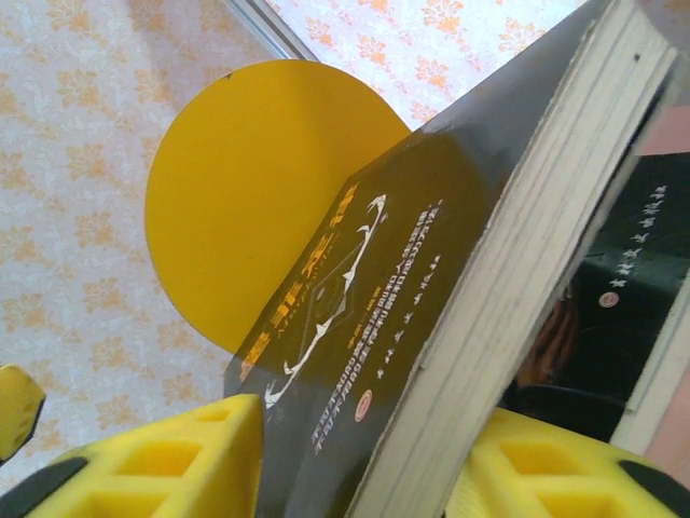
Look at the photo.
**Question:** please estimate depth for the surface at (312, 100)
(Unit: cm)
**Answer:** around 26.9 cm

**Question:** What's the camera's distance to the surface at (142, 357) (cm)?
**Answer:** around 64.5 cm

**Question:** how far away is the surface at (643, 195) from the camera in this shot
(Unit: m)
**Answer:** around 0.135 m

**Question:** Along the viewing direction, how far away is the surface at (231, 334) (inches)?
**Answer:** around 10.5 in

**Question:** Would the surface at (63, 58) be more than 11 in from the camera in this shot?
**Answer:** yes

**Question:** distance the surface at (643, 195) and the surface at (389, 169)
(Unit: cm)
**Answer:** around 9.0 cm

